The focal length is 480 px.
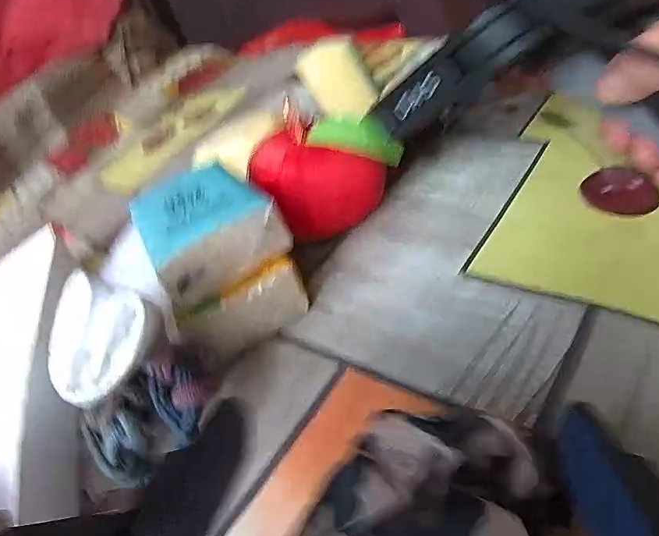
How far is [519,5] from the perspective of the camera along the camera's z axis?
0.443 ft

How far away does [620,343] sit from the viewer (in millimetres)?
134

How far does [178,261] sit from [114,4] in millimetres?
704

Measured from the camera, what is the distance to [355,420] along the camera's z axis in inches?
5.99

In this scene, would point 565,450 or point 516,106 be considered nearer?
point 565,450

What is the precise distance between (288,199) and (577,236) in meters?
0.120

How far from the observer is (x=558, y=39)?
137 millimetres

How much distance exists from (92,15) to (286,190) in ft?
2.208

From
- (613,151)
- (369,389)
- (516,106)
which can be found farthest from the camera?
(516,106)

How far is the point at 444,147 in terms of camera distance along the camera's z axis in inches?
10.02

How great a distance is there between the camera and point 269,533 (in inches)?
5.19

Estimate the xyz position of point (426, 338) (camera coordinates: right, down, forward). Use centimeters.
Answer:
(3.4, 2.5, 16.6)

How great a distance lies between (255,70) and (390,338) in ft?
1.389

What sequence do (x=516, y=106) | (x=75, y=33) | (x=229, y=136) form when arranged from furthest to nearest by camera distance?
(x=75, y=33) → (x=229, y=136) → (x=516, y=106)

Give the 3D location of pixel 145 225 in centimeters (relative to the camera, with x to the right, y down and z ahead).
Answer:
(-7.7, -1.8, 18.9)

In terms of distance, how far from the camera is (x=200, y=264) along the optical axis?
0.168 m

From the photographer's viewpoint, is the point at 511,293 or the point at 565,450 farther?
the point at 511,293

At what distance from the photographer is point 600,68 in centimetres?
13.1

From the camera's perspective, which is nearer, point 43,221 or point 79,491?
point 79,491

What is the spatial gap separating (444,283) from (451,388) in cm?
4.9

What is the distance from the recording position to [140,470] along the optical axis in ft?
0.517

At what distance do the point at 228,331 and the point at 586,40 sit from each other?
0.166 metres

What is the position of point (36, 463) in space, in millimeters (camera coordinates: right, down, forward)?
(-114, 71, 146)
